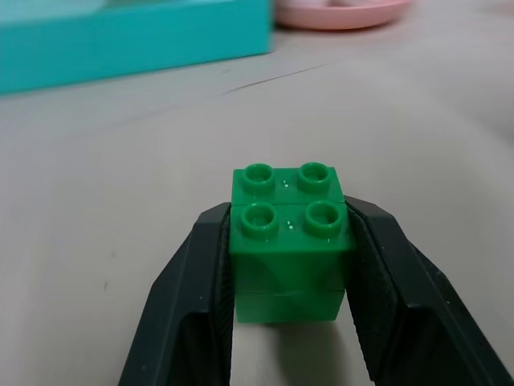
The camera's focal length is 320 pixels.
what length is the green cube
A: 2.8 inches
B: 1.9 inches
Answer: B
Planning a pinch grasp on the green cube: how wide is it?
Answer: 1.2 inches
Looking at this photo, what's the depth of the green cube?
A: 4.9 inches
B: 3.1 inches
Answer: B
